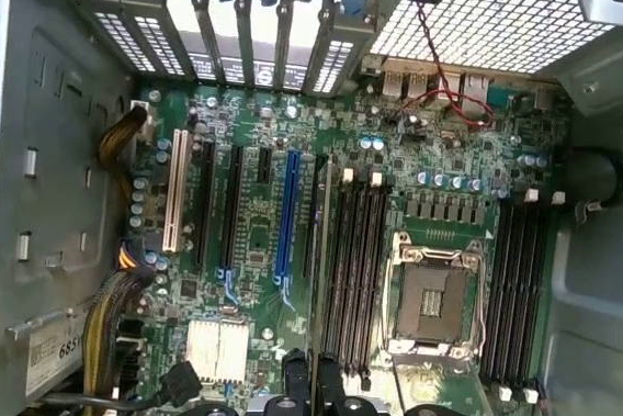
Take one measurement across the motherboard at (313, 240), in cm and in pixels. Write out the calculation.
True span ~ 31.8 cm
Endpoints: (128, 225), (550, 260)
Span in the image = sqrt((550 - 128)**2 + (260 - 225)**2) = 423 px
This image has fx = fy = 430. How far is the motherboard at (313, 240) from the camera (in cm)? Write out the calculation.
Distance from the camera = focal length * true span / span in the image = 430 * 31.8 / 423 = 32.3 cm
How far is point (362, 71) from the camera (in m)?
0.295
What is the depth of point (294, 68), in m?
0.270
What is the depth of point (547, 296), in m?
0.327
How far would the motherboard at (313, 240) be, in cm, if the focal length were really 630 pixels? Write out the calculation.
Distance from the camera = focal length * true span / span in the image = 630 * 31.8 / 423 = 47.4 cm
